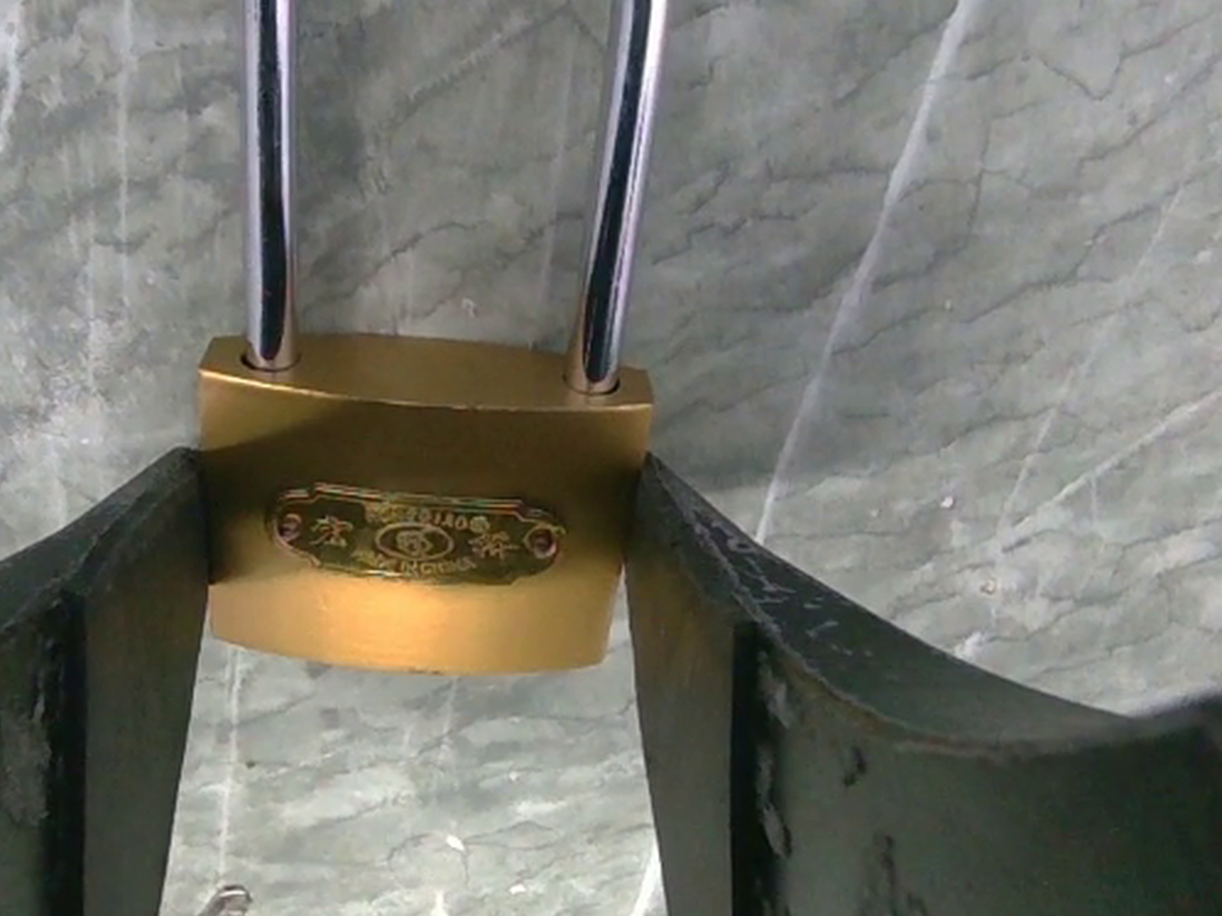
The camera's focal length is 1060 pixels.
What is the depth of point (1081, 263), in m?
0.133
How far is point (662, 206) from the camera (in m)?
0.131
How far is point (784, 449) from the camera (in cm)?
14.8
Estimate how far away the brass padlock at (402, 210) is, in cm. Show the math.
True size ≈ 4.6 cm
Endpoints: (253, 204), (637, 220)
Size in the image = √((637 - 253)² + (220 - 204)²) = 384 px
Depth = focal length · true size / size in the image = 1060 · 4.6 / 384 = 12.7 cm
